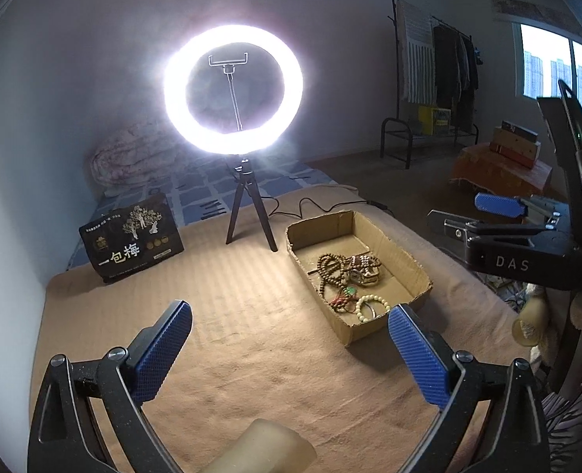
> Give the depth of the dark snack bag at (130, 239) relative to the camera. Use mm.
~464 millimeters
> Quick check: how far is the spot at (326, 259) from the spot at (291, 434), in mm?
~318 millimeters
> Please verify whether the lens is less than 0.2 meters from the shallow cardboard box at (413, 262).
No
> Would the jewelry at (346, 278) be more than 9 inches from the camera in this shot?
Yes
